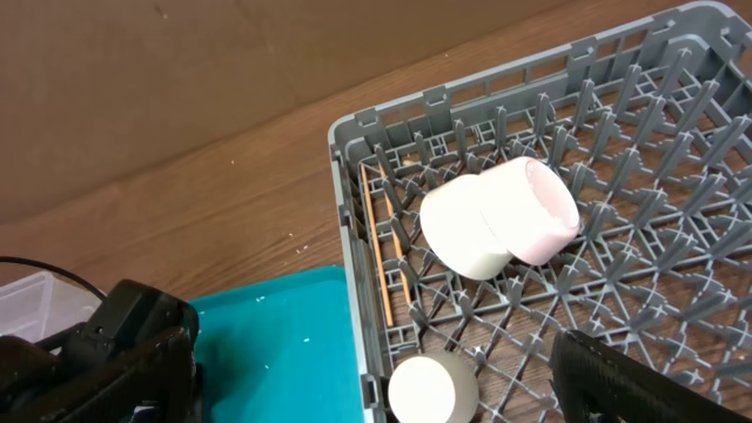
> How far are the pincers' tips from the teal tray @ (275, 348) (inches)? Number only.
17.7
